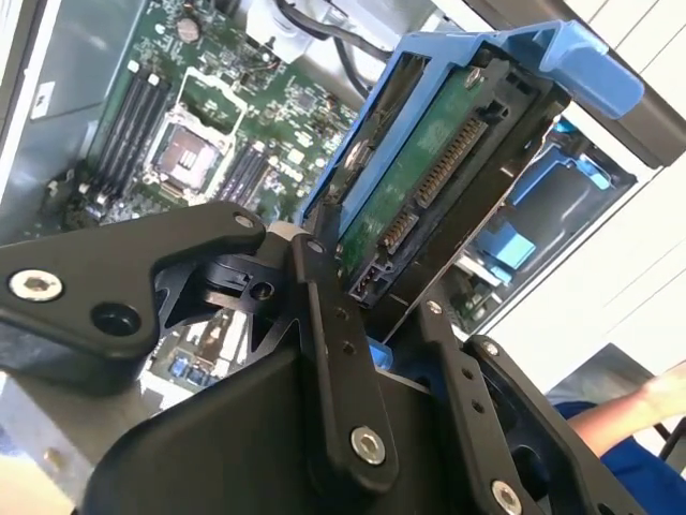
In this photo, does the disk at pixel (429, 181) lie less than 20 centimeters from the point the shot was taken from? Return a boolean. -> true
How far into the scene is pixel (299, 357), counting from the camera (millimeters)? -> 86 millimeters
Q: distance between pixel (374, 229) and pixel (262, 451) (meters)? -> 0.076 meters
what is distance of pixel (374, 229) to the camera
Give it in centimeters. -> 12.8 centimeters
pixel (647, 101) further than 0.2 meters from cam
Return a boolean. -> true
